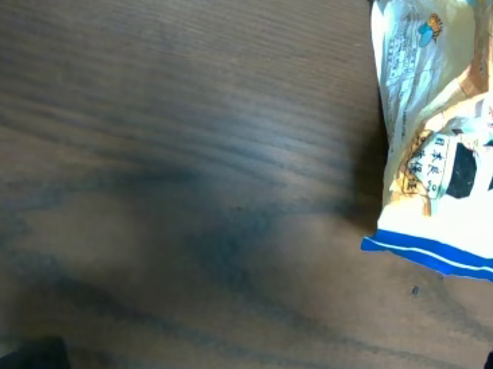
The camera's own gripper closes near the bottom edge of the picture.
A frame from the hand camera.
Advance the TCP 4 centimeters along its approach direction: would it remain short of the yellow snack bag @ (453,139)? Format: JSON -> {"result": true}
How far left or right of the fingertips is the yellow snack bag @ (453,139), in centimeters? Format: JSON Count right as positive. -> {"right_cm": 6.8}
